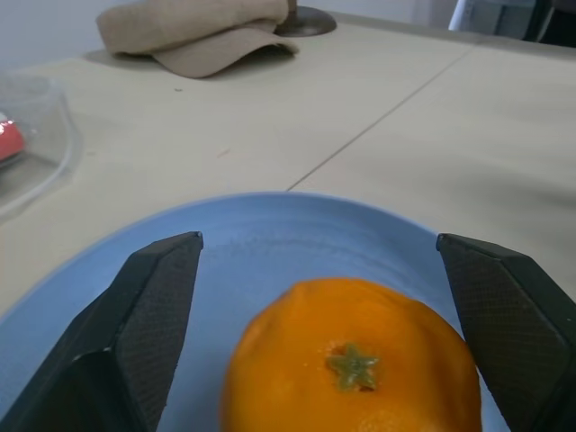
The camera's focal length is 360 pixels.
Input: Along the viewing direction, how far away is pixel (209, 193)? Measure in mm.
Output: 220 mm
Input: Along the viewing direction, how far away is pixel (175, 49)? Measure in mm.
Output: 394 mm
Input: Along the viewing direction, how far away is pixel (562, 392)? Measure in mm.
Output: 58 mm
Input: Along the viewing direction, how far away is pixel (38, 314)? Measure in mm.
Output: 130 mm
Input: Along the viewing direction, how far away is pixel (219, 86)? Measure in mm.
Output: 366 mm
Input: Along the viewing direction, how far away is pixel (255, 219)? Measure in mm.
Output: 179 mm
